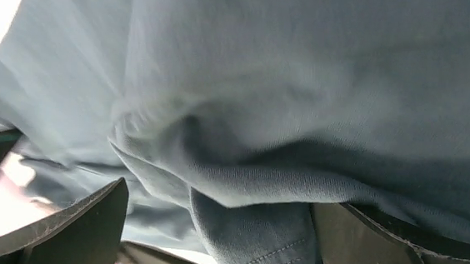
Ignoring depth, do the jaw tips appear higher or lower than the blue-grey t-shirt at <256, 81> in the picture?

The jaw tips are lower in the picture.

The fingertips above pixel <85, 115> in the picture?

No.

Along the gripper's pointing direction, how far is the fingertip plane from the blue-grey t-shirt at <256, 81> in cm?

Something like 1.2 centimetres.

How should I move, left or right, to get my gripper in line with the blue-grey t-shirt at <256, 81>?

Right.

